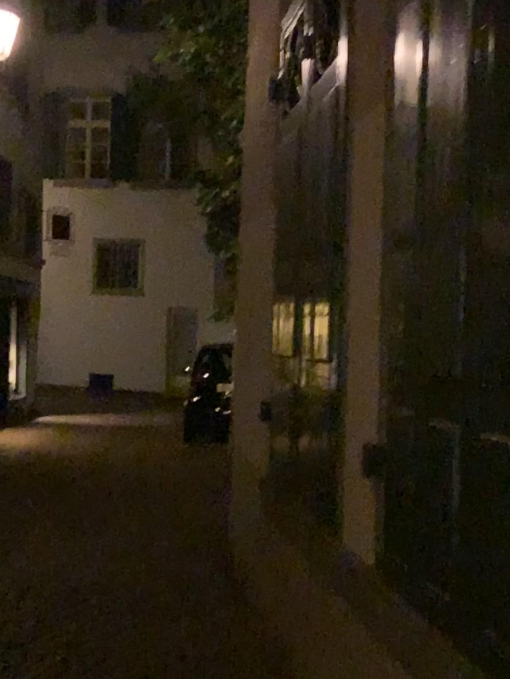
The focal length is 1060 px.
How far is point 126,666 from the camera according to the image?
15.5 ft

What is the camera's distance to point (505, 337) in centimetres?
207

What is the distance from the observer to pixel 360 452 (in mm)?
3167

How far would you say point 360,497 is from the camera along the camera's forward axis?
3.14 metres
